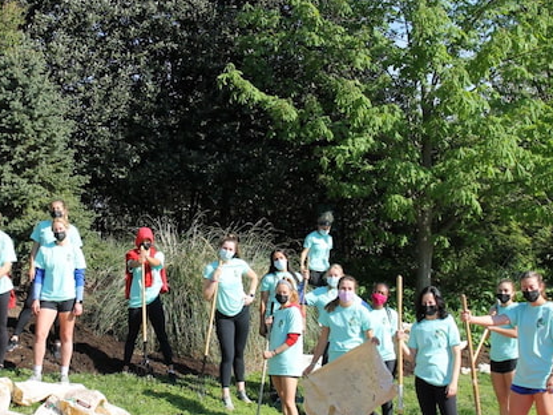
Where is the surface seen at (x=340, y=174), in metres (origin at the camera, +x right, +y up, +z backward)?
(1.18, 0.60, -18.85)

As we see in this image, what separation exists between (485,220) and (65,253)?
11.6 meters

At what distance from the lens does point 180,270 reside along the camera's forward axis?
14026mm

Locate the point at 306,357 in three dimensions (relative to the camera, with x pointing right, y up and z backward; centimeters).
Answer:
(37, -187, -1260)

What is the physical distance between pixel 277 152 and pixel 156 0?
374cm

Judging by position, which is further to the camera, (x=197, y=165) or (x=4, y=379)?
(x=197, y=165)

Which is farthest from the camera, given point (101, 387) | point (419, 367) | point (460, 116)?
point (460, 116)

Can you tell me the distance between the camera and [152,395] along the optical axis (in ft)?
36.5

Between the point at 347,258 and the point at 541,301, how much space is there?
37.1ft

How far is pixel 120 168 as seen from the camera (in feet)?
61.0

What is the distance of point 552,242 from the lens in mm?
23075

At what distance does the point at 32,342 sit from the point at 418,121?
8679 millimetres

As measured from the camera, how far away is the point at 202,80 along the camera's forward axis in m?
19.9

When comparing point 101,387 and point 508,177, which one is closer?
point 101,387

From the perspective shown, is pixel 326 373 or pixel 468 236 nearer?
pixel 326 373

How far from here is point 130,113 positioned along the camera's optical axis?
18942 mm

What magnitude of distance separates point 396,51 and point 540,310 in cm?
916

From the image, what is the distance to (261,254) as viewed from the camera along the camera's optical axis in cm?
1564

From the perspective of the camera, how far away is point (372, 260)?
19.9 metres

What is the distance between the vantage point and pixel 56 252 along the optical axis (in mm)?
10641

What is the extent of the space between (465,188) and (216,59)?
5752 millimetres

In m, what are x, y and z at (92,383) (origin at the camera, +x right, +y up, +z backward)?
(-2.06, -1.98, -11.10)

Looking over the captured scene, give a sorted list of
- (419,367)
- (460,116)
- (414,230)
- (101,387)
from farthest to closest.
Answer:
(414,230) > (460,116) > (101,387) > (419,367)
